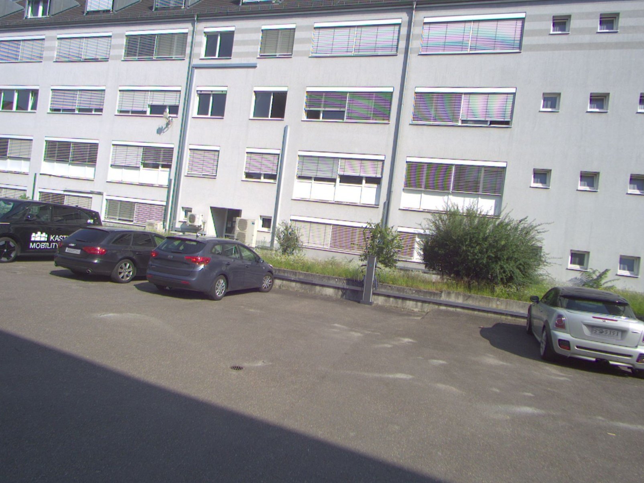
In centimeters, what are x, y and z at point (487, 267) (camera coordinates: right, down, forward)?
(507, 79, 1222)

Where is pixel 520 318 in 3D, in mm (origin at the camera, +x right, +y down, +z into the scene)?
(5732, 2148, 11485)

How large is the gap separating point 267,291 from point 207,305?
11.2ft

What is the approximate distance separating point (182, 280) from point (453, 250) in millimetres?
8469

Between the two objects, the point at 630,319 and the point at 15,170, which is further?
the point at 15,170

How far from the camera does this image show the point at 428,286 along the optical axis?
41.4ft

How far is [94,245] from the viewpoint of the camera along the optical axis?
32.4 ft

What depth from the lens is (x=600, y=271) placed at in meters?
15.7

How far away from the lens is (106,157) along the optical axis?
22931mm

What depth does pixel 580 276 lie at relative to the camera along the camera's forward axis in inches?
626

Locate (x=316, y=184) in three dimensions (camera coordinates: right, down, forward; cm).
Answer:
(-26, -267, 1940)

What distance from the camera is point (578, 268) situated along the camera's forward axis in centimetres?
1600

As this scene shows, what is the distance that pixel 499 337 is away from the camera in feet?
30.4

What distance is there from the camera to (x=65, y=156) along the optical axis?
26058 millimetres

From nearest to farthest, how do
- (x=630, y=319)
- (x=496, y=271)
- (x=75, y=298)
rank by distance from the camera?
(x=630, y=319) → (x=75, y=298) → (x=496, y=271)

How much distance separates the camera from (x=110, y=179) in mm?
22970

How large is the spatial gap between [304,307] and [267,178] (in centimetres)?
1482

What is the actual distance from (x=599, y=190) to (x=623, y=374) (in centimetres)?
1117

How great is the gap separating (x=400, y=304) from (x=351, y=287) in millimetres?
1621

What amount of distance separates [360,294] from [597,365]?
661 cm

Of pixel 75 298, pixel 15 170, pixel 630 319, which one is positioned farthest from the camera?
pixel 15 170

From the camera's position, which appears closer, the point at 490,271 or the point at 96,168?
the point at 490,271

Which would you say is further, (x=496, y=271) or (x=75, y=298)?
(x=496, y=271)
